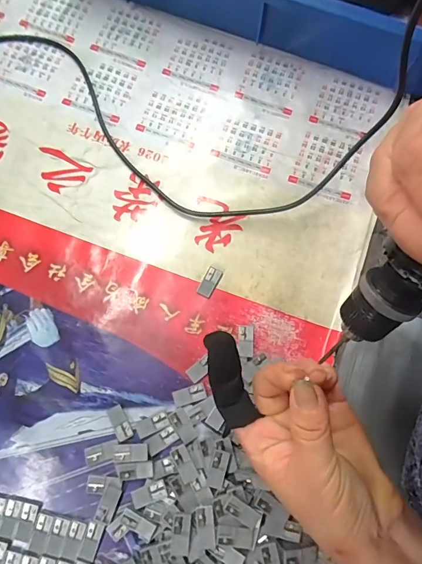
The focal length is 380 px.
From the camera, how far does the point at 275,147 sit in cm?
38.4

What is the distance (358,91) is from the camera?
397mm

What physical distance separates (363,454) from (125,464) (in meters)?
0.18

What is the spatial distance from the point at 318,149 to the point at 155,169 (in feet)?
0.54

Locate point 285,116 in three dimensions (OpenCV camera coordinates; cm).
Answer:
(7.8, -17.2, 39.4)

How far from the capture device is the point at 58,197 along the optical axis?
369 mm

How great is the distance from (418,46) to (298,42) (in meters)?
0.11

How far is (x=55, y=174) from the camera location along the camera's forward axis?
0.37 meters

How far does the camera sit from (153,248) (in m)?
0.36

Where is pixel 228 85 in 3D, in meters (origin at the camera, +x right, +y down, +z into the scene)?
(0.019, -0.208, 0.401)

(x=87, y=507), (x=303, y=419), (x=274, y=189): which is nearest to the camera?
(x=303, y=419)

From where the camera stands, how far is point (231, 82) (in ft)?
1.32

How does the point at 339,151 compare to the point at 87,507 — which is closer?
the point at 87,507

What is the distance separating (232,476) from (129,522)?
0.09m

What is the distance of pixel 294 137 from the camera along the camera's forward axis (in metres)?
0.39

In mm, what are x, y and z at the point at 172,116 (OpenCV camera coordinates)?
(-40, -171, 392)

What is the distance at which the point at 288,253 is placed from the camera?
1.177ft

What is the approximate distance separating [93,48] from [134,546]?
1.570ft

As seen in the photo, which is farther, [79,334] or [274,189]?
[274,189]

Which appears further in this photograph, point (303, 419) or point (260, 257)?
point (260, 257)

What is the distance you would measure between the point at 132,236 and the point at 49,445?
7.69 inches

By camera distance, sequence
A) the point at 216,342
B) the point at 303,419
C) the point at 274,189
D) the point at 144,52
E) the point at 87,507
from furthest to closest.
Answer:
the point at 144,52 > the point at 274,189 > the point at 87,507 > the point at 216,342 > the point at 303,419

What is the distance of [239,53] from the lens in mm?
411
